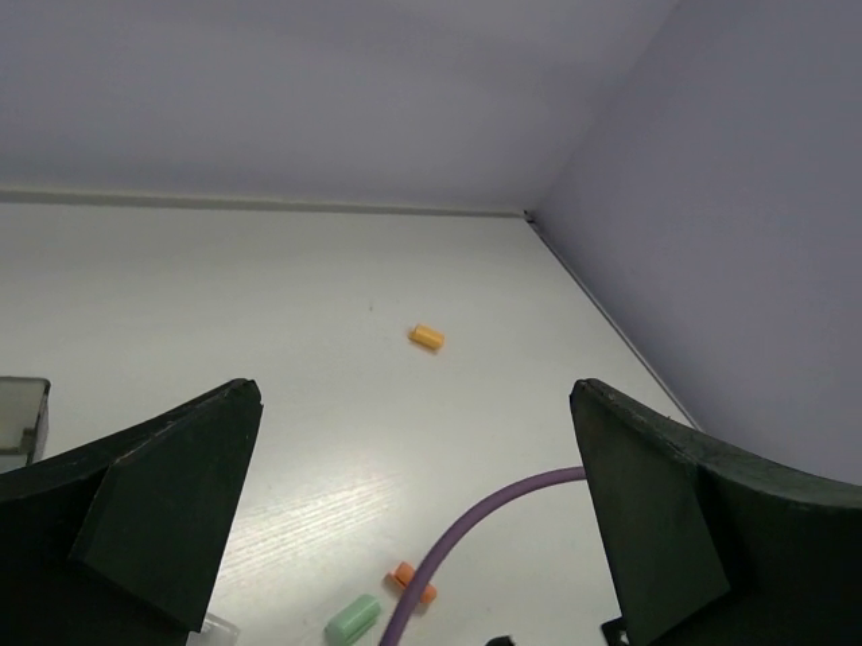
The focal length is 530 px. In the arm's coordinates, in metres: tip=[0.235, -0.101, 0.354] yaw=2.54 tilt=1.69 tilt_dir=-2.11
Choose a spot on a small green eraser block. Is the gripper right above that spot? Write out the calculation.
Small green eraser block: pixel (357, 618)
Where the gripper would land: below the picture
Error right in the picture ≈ 0.088 m
Error up in the picture ≈ 0.050 m
Picture right, in the arm's axes = (cos(yaw), sin(yaw)) = (cos(2.54), sin(2.54)) = (-0.824, 0.566)
Picture up, in the arm's axes = (-sin(yaw), cos(yaw)) = (-0.566, -0.824)
Move = error right · picture right + error up · picture up = 0.088 · (-0.824, 0.566) + 0.050 · (-0.566, -0.824) = (-0.101, 0.009) m
Goal = tip + move = (0.235, -0.101) + (-0.101, 0.009) = (0.134, -0.092) m
Length of the move = √((-0.101)² + 0.009²) = 0.101 m
Lined up (within 0.02 m)? 0.101 ≥ 0.02, so no
